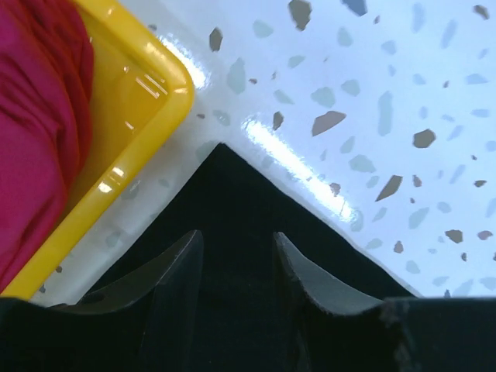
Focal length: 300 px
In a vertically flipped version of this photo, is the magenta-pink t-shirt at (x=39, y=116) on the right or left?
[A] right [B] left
B
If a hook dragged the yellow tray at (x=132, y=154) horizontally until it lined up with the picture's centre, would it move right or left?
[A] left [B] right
B
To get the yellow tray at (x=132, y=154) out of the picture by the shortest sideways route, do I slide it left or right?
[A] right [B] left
B
